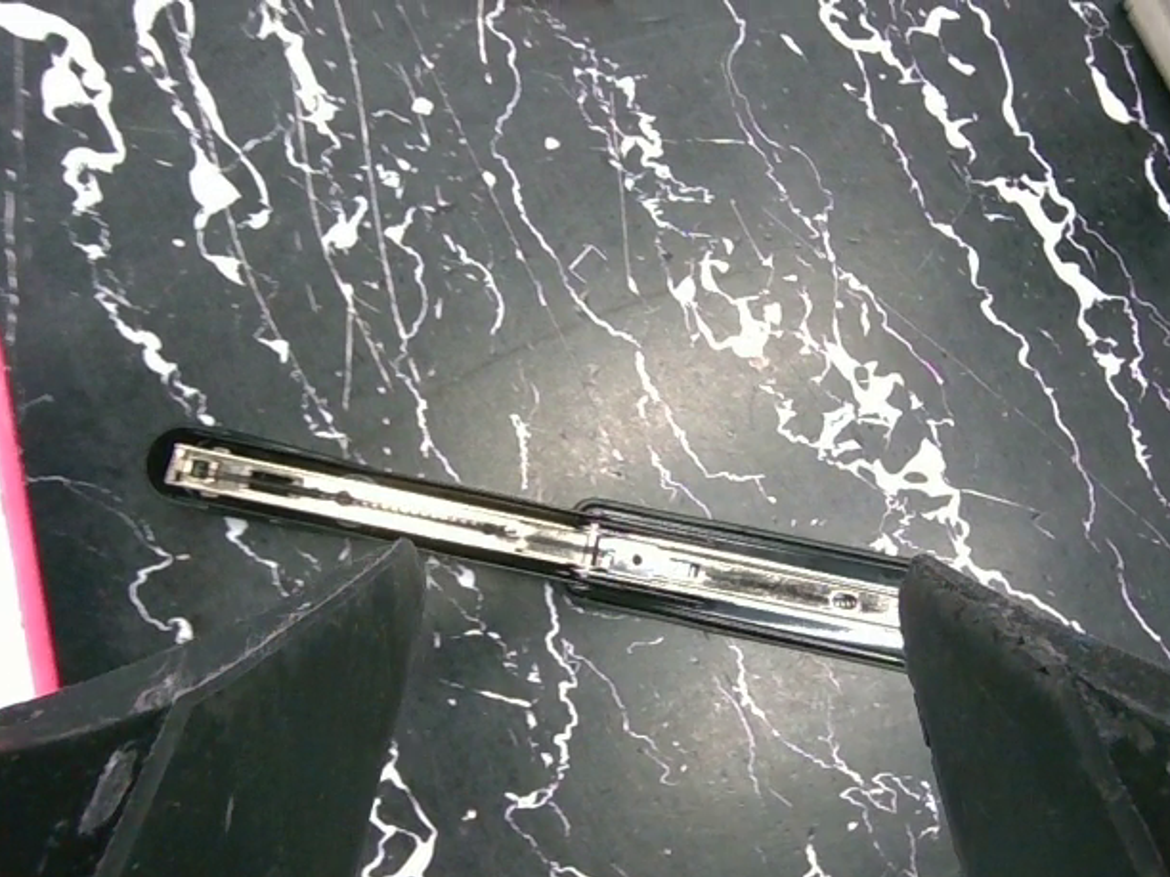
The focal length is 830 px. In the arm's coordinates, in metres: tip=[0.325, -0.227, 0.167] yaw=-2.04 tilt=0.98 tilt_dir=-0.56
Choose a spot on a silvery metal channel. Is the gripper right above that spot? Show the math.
Silvery metal channel: pixel (541, 545)
Going straight down, the gripper lands at: (612, 556)
Gap right in the picture ≈ -0.023 m
Gap up in the picture ≈ 0.004 m
Picture right, in the arm's axes = (cos(yaw), sin(yaw)) = (cos(-2.04), sin(-2.04)) = (-0.452, -0.892)
Picture up, in the arm's axes = (-sin(yaw), cos(yaw)) = (0.892, -0.452)
Move = gap right × picture right + gap up × picture up = -0.023 × (-0.452, -0.892) + 0.004 × (0.892, -0.452) = (0.014, 0.019) m
Target = tip + move = (0.325, -0.227) + (0.014, 0.019) = (0.339, -0.208) m
Length of the move = √(0.014² + 0.019²) = 0.024 m
Lined up (within 0.02 m)? 0.024 ≥ 0.02, so no
